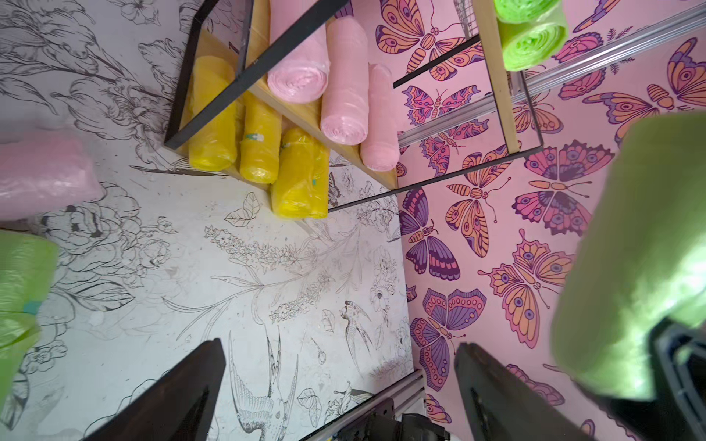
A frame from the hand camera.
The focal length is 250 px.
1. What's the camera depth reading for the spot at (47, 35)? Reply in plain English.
It's 245 mm away.
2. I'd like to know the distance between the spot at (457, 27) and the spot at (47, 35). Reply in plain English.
I'd say 696 mm.
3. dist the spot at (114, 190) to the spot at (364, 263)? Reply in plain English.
I'd say 483 mm.
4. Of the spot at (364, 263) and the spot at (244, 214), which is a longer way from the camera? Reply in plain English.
The spot at (364, 263), I'd say.
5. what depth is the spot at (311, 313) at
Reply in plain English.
Depth: 448 mm.
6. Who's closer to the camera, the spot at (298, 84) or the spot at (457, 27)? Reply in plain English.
It looks like the spot at (298, 84) is nearer.
